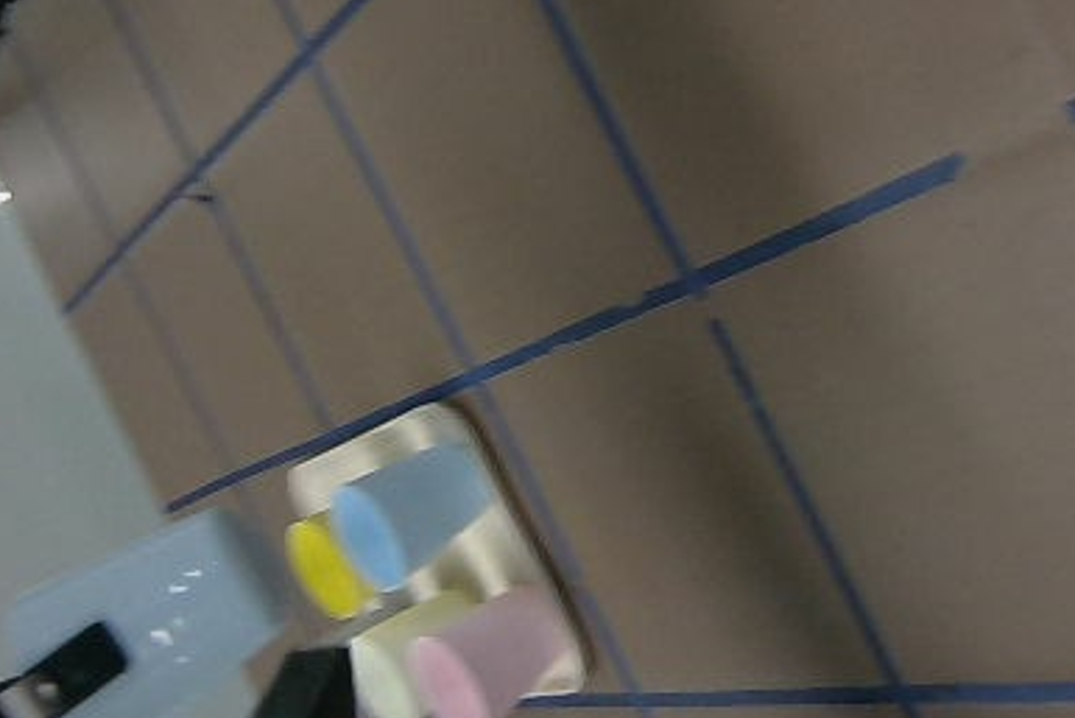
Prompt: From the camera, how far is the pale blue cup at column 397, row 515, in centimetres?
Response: 74.7

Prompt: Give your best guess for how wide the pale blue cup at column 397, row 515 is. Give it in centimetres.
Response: 5.7

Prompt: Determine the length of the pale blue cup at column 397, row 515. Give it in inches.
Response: 3.6

